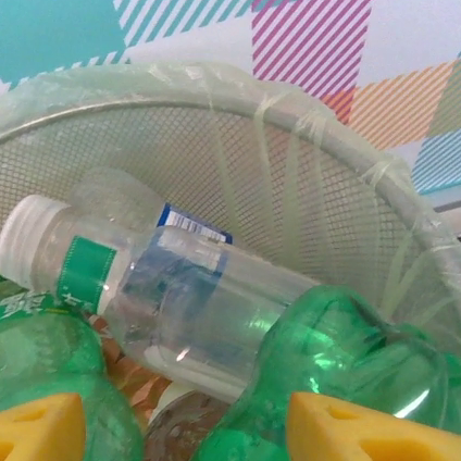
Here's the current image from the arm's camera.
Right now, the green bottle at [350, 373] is 0.049 m from the gripper tips.
